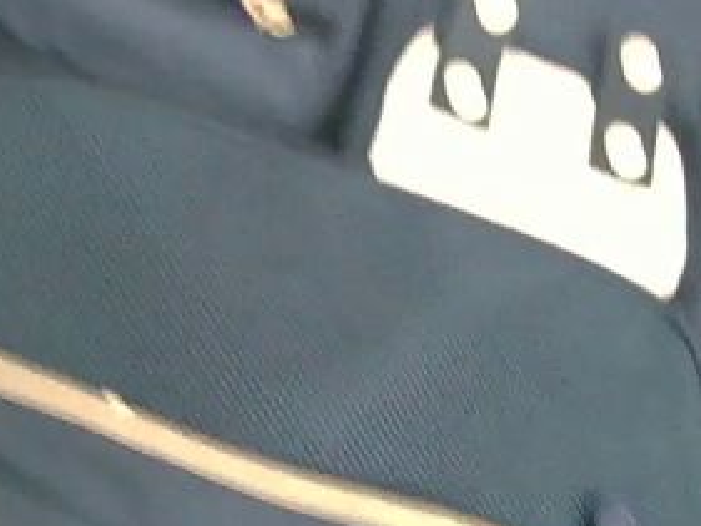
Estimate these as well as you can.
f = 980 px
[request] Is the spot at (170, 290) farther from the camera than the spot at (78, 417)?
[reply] Yes
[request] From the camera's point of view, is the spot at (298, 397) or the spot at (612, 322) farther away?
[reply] The spot at (612, 322)
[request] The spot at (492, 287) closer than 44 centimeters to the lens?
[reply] Yes
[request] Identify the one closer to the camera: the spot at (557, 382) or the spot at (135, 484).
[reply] The spot at (135, 484)
